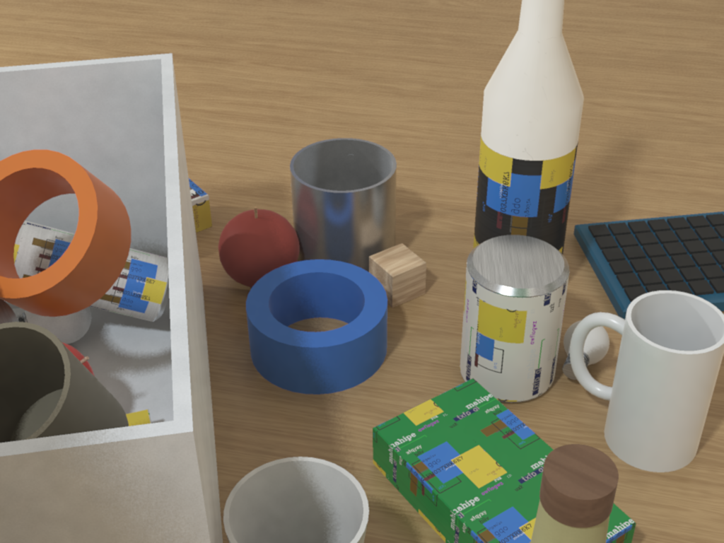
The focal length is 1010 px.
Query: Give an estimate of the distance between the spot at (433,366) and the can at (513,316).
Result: Around 0.111 m, point to point.
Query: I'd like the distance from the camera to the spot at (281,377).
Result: Around 0.776 m.
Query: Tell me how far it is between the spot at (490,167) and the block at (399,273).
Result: Roughly 0.122 m.
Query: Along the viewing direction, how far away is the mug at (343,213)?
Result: 0.841 m from the camera.
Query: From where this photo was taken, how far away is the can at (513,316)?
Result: About 0.713 m from the camera.
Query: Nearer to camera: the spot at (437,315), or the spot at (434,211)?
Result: Pretty sure it's the spot at (437,315).
